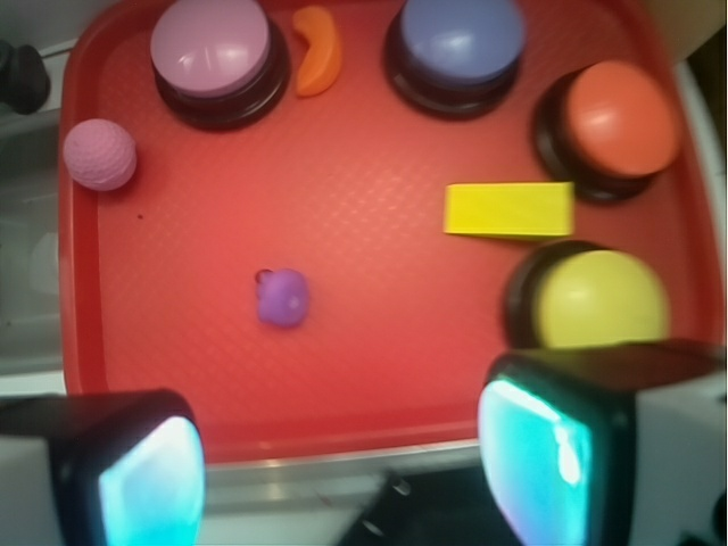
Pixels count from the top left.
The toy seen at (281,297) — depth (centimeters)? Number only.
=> 20.1
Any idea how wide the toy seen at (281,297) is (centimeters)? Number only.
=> 2.8
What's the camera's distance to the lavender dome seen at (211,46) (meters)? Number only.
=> 0.205
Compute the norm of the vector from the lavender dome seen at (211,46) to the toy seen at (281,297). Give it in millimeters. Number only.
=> 148
